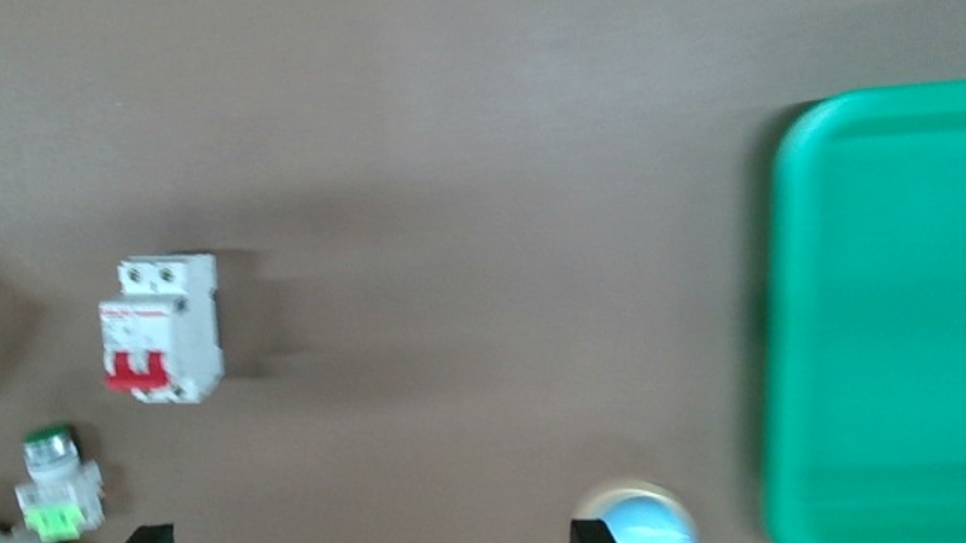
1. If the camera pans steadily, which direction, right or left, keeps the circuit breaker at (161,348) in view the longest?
Left
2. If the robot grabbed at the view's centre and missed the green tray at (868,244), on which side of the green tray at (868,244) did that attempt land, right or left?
Left
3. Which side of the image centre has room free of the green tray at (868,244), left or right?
Left
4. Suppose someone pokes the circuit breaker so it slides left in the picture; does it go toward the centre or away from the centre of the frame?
Away from the centre
